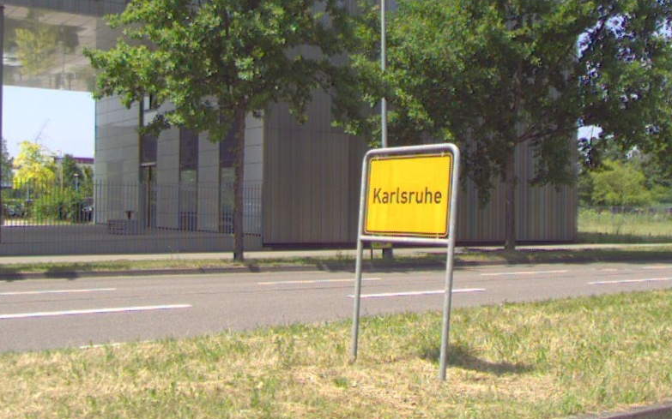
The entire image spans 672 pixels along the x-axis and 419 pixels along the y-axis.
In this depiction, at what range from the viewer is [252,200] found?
98.2 ft

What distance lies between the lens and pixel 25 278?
51.3 feet

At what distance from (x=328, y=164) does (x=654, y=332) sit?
75.5 feet

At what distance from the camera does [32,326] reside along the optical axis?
373 inches

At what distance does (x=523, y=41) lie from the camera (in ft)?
79.2

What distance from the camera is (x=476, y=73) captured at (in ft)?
84.9

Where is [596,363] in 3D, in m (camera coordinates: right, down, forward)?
(1.97, 1.12, 6.57)

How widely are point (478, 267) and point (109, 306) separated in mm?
10818

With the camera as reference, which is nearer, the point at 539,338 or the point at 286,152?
the point at 539,338

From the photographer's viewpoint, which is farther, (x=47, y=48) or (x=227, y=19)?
(x=47, y=48)

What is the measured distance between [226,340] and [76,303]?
5148mm

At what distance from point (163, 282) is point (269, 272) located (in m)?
3.06

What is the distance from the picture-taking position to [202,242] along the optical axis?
28.3 m

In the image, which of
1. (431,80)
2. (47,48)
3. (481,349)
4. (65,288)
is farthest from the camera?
(47,48)

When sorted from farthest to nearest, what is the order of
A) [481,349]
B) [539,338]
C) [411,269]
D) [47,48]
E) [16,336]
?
[47,48], [411,269], [16,336], [539,338], [481,349]

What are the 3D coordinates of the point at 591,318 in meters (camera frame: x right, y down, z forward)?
(2.67, 1.09, 9.12)

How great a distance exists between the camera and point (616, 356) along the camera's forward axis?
681 cm

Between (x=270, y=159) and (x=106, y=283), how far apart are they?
612 inches

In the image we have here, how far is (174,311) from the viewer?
10.8 meters

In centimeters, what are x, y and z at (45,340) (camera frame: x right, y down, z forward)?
(-298, 129, 847)

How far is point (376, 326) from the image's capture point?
840cm

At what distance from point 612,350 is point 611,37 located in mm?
19712

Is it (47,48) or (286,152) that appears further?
(47,48)
